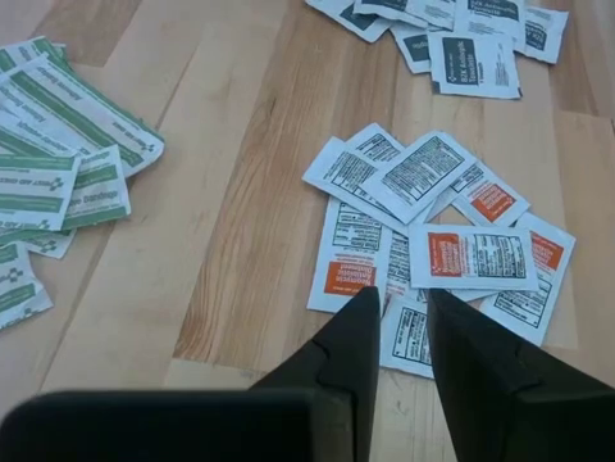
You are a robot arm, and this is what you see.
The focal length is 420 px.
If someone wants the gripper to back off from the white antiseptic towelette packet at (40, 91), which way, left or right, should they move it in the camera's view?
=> Right
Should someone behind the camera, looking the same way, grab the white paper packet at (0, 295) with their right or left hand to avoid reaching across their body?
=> Left
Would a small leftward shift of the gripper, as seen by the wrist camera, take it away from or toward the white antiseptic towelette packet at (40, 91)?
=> Toward
